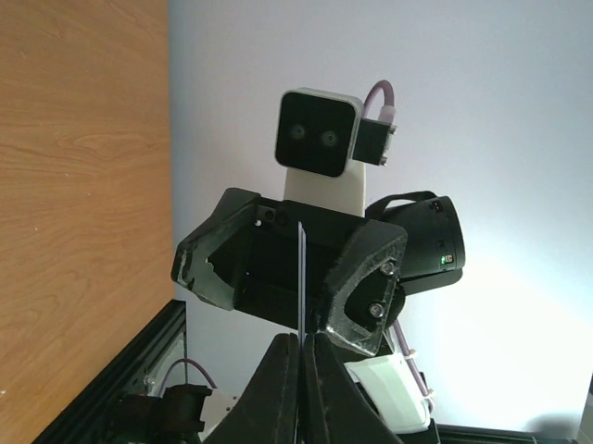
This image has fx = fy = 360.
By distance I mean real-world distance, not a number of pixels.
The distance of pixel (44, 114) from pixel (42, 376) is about 287mm.
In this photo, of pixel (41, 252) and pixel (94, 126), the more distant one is pixel (94, 126).
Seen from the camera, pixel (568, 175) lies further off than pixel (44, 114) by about 342mm.
